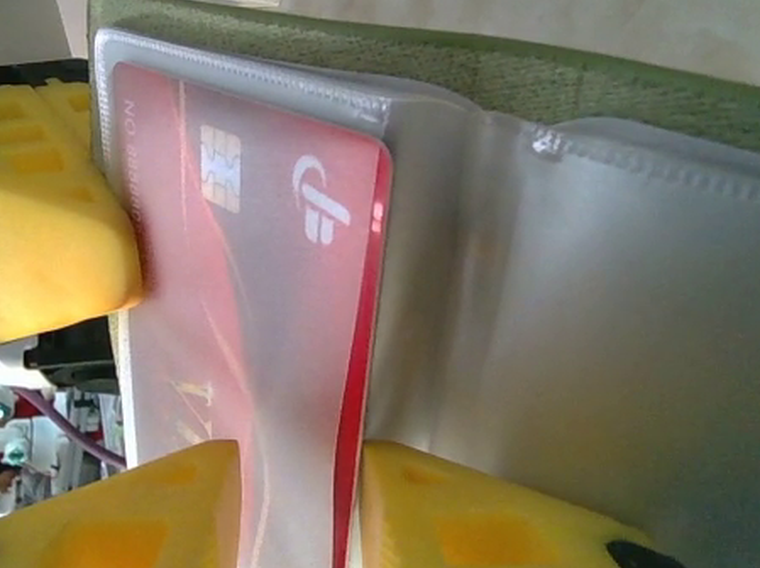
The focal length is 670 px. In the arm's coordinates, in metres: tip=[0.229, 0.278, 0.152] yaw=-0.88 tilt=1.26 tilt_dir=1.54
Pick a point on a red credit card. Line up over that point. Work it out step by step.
Red credit card: at (242, 320)
Going straight down, the gripper lands at: (315, 473)
Gap right in the picture: about -0.002 m
Gap up in the picture: about 0.021 m
Picture right, in the arm's axes = (cos(yaw), sin(yaw)) = (cos(-0.88), sin(-0.88)) = (0.637, -0.771)
Picture up, in the arm's axes = (-sin(yaw), cos(yaw)) = (0.771, 0.637)
Move = gap right * picture right + gap up * picture up = -0.002 * (0.637, -0.771) + 0.021 * (0.771, 0.637) = (0.015, 0.015) m
New position = tip + move = (0.229, 0.278) + (0.015, 0.015) = (0.244, 0.293) m
Distance to move = sqrt(0.015^2 + 0.015^2) = 0.021 m
Lined up before the move (within 0.02 m)? 0.021 >= 0.02, so no
